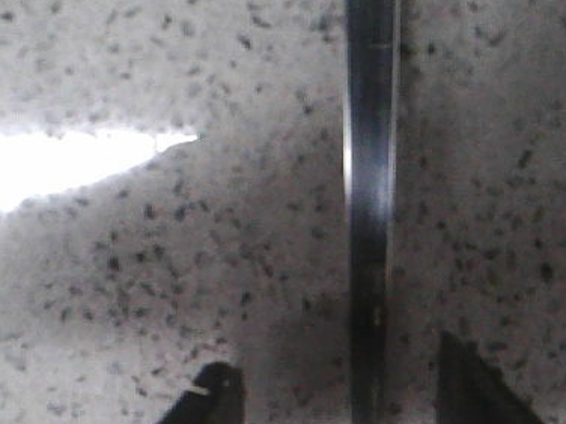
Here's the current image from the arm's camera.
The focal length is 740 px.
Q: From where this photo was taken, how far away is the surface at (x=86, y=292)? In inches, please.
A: 5.0 in.
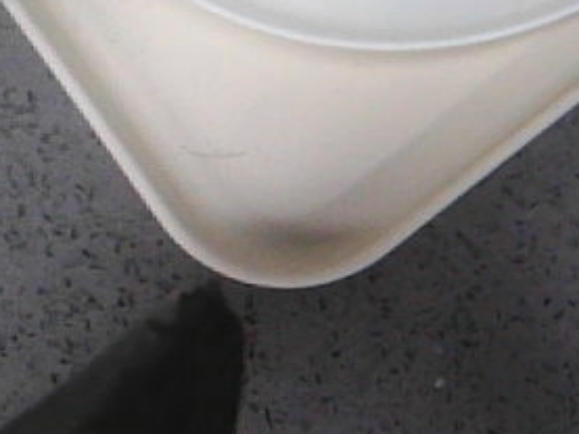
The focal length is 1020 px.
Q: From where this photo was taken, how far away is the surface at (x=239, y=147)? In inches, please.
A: 9.3 in.
